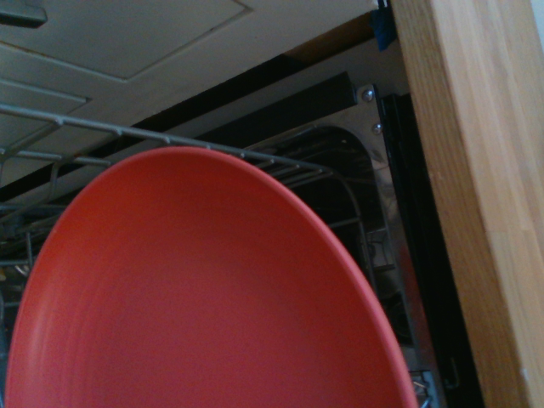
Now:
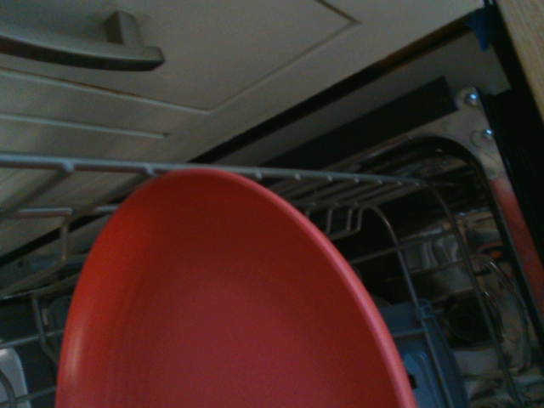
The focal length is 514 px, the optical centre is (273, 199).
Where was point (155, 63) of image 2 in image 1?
[39, 21]
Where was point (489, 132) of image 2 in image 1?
[379, 126]
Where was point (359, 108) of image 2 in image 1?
[276, 94]
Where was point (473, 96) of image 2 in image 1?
[369, 92]
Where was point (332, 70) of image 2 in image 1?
[242, 54]
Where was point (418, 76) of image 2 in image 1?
[326, 69]
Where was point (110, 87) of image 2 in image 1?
[17, 44]
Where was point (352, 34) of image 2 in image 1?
[250, 20]
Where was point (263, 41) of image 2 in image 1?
[161, 16]
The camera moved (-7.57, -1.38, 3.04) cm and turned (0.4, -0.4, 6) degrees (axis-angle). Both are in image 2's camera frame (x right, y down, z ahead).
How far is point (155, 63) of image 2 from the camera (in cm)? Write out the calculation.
In image 1: (39, 21)
Lens distortion: small
Without the rotation = (39, 21) rotated by (-0.4, 0.4, -6) degrees = (27, 51)
Disparity in x = 27 - 155 = -128 px
Pixels from centre = 27 - 273 = -246 px
Depth = (focal length * move right - pixels from centre * move ahead) / disparity = (514 * (-7.57) - (-246) * 3.04) / (-128) = (-3890.98 - (-747.84)) / (-128) = -3143.14 / (-128) = 24.6 cm
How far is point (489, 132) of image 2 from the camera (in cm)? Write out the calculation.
In image 1: (379, 126)
Lens distortion: small
Without the rotation = (379, 126) rotated by (-0.4, 0.4, -6) degrees = (375, 119)
Disparity in x = 375 - 489 = -114 px
Pixels from centre = 375 - 273 = 102 px
Depth = (focal length * move right - pixels from centre * move ahead) / disparity = (514 * (-7.57) - 102 * 3.04) / (-114) = (-3890.98 - 310.08) / (-114) = -4201.06 / (-114) = 36.9 cm
